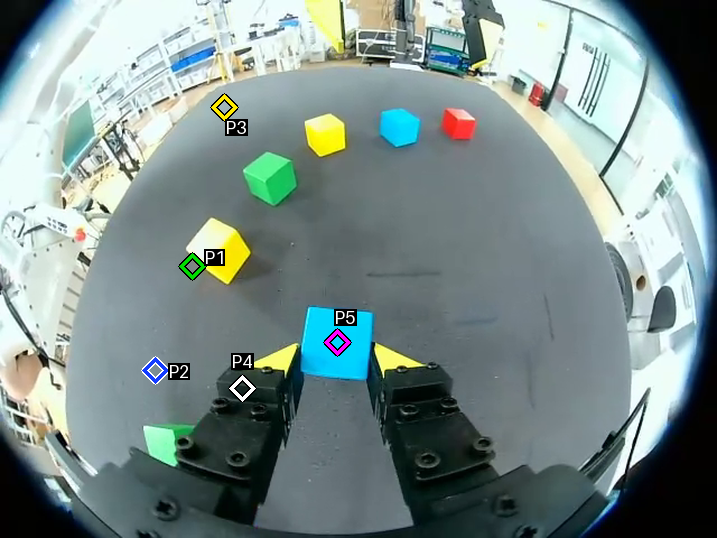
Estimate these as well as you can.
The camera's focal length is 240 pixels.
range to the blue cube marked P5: 9.9 centimetres
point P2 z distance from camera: 12.3 centimetres
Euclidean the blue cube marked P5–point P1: 14.2 centimetres
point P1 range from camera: 16.6 centimetres
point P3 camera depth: 31.8 centimetres
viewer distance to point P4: 6.0 centimetres
